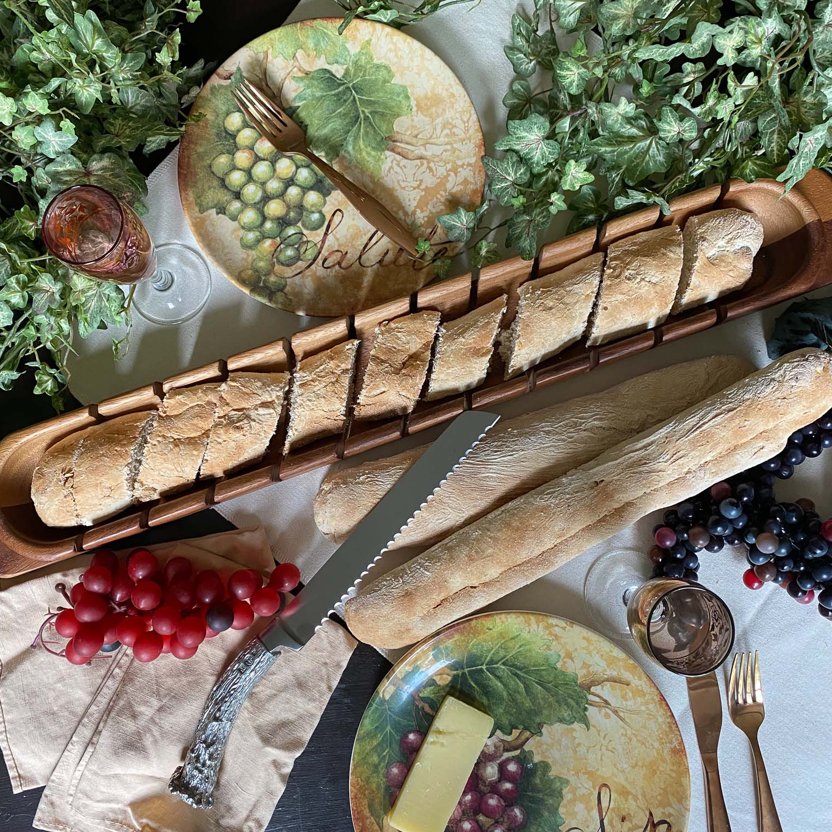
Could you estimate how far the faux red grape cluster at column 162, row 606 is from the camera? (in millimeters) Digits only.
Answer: 645
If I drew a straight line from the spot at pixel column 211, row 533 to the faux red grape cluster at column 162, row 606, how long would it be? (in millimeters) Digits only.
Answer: 69
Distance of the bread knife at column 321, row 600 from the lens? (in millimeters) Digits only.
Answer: 637
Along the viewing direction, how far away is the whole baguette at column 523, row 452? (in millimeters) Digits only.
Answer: 645
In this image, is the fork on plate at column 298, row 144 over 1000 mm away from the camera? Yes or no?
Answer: No.
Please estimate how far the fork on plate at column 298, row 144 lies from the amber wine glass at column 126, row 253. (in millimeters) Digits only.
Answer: 159
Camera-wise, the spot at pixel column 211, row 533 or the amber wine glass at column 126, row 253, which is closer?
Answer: amber wine glass at column 126, row 253
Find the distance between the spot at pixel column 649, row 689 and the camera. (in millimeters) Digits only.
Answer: 653
